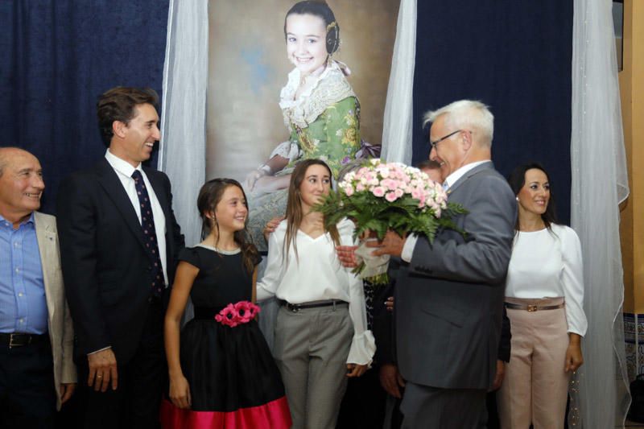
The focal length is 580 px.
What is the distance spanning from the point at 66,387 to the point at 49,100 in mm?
1742

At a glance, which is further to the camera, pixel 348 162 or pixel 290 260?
pixel 348 162

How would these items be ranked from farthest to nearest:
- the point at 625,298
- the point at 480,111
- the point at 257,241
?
1. the point at 625,298
2. the point at 257,241
3. the point at 480,111

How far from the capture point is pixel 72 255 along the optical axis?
251 centimetres

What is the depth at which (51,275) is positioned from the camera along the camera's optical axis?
2.64 meters

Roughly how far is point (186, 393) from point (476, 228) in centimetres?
149

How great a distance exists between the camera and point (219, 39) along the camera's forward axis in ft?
12.4

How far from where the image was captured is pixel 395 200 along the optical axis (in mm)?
2080

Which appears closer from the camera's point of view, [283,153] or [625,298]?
[283,153]

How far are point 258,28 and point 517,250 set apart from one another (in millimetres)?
2159

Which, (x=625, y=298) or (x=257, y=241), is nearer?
(x=257, y=241)

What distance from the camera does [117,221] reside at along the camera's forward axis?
104 inches

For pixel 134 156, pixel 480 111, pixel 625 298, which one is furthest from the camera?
pixel 625 298

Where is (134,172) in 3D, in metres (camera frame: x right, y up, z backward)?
(-0.91, 0.20, -2.82)

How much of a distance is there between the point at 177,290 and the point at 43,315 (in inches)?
23.4

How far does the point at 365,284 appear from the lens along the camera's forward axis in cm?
337

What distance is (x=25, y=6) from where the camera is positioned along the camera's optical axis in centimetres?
346

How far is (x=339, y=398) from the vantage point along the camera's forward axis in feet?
9.76

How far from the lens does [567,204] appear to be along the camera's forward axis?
4312 millimetres

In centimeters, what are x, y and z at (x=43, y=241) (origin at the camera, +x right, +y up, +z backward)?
(-128, -13, -267)

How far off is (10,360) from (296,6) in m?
2.71

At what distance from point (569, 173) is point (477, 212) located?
8.36 ft

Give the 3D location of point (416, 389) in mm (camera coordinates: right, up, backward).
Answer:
(359, -666, -2213)
